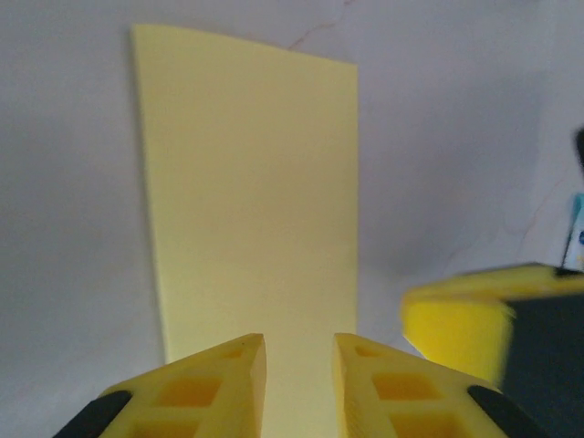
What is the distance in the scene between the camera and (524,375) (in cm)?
10.4

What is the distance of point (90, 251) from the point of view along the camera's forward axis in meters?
0.106

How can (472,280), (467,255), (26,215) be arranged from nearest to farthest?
(26,215)
(472,280)
(467,255)

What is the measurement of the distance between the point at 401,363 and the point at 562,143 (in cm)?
35.9

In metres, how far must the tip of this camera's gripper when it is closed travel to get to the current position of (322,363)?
0.089

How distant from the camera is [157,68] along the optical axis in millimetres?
110

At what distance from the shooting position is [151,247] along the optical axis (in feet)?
0.384

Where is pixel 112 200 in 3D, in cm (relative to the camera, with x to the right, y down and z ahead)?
(-5.4, -0.6, 10.8)

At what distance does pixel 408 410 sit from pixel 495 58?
0.253m

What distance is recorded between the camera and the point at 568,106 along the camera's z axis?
0.328 meters

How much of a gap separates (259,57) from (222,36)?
0.016 meters

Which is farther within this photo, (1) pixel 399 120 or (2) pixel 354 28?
(1) pixel 399 120

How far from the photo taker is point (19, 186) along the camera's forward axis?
0.094 m

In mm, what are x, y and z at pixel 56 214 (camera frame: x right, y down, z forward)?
(-66, -1, 100)

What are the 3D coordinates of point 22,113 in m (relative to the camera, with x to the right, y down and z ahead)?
(-0.070, -0.027, 0.092)

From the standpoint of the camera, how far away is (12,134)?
0.092 meters

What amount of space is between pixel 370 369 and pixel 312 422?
0.417 feet

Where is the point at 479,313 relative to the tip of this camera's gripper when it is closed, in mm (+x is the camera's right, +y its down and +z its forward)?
(57, -5, 18)

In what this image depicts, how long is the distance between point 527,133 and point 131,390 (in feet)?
1.055

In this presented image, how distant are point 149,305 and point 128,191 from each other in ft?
0.126

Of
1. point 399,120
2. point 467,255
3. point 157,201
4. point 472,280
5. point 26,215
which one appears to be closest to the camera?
point 26,215

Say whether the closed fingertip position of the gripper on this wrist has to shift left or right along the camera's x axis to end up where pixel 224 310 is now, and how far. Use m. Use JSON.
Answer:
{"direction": "left", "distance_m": 0.028}

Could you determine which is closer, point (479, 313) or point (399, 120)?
point (479, 313)

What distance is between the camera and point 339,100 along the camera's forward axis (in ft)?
0.517

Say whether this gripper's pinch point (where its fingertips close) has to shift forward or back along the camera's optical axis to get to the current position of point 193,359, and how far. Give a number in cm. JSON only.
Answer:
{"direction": "back", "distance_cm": 1.8}

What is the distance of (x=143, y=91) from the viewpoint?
10.9 centimetres

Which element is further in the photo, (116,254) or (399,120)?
(399,120)
